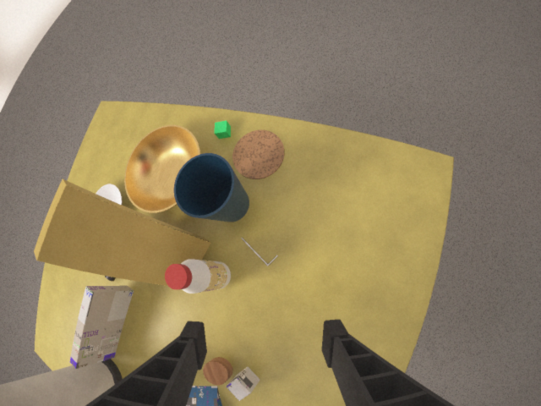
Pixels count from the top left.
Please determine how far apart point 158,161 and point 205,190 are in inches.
6 inches
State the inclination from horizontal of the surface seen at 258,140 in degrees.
0 degrees
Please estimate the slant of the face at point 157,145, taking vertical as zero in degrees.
36 degrees
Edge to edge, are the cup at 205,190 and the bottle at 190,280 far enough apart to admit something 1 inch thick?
Yep
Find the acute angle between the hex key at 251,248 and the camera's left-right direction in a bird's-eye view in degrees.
45 degrees
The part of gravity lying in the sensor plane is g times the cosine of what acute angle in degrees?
72 degrees
